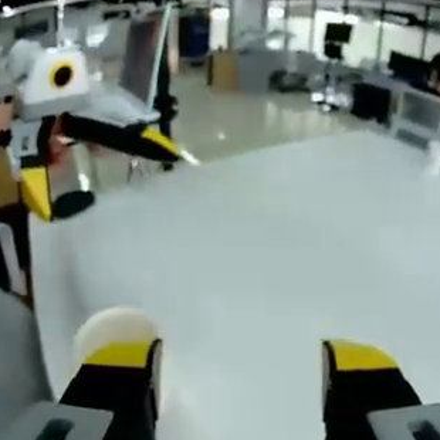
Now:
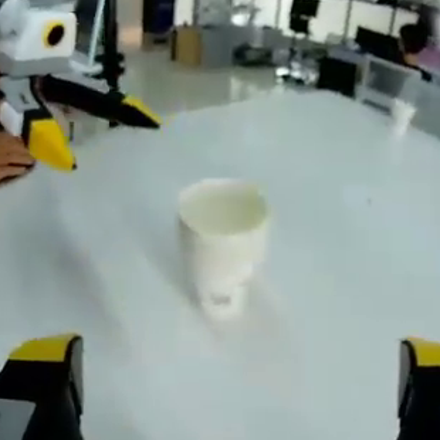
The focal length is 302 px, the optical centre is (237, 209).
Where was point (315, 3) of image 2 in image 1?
[348, 29]
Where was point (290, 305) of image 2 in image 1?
hidden
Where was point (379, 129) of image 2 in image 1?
[413, 170]
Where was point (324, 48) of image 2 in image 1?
[358, 74]
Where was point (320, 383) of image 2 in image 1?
hidden
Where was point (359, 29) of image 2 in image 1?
[392, 52]
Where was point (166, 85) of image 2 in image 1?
[203, 110]
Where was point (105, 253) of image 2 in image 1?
[174, 296]
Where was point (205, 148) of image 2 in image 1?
[255, 194]
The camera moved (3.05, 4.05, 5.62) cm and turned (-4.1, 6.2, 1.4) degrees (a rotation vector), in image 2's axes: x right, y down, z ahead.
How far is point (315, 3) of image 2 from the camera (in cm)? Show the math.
Match in image 1: (348, 29)
Lens distortion: too large to triangulate
Depth ≈ 364.3 cm
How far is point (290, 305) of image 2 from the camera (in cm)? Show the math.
Match in image 1: hidden, so can't triangulate
Depth ≈ 29.1 cm
